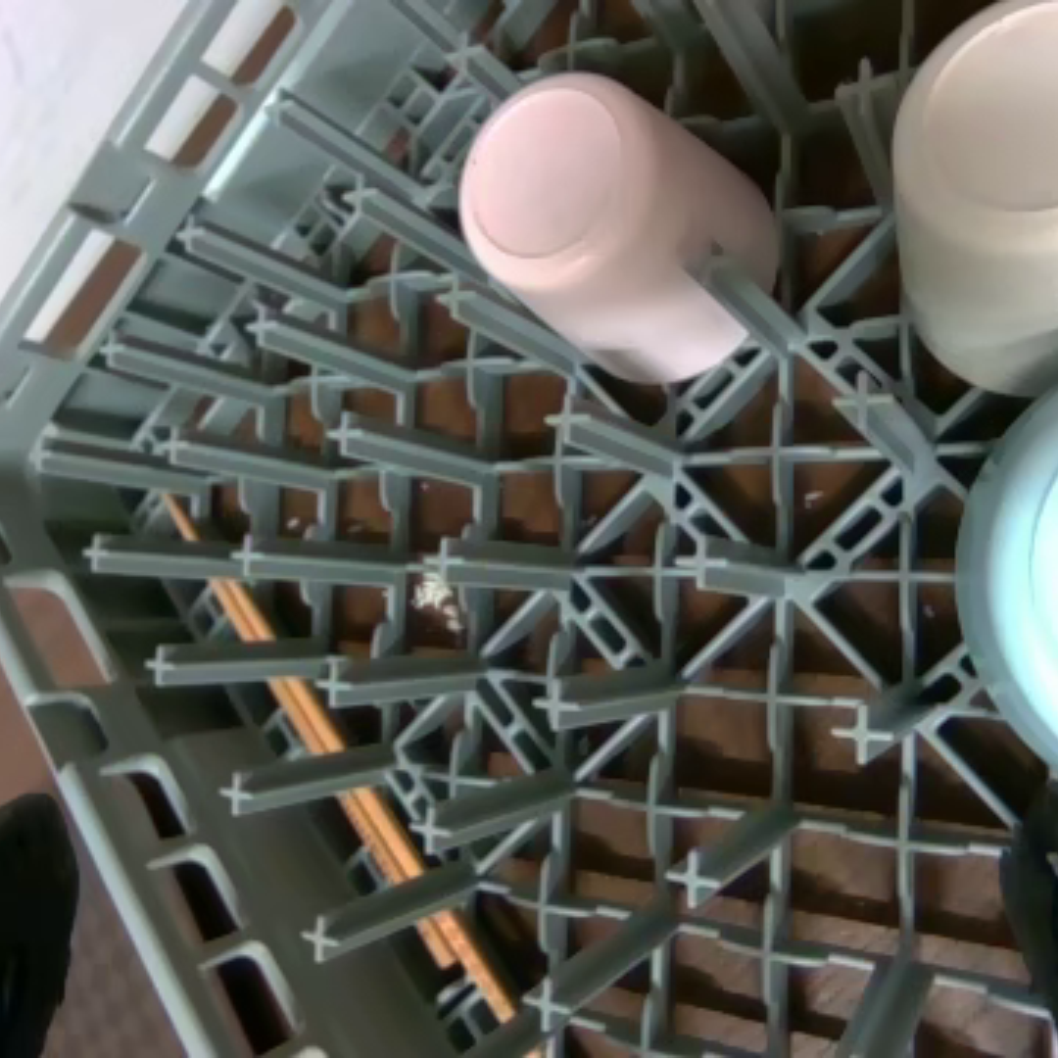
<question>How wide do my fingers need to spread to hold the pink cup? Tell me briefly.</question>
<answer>Edge to edge, the pink cup spans 6.0 centimetres.</answer>
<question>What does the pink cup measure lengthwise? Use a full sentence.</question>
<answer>Taking its longest dimension, the pink cup measures about 8.9 centimetres.</answer>
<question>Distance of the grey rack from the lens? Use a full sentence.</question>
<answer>The distance between the camera and the grey rack comes out to 36.1 centimetres.</answer>
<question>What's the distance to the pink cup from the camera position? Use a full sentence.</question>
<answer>The pink cup appears at a camera distance of 23.5 centimetres.</answer>
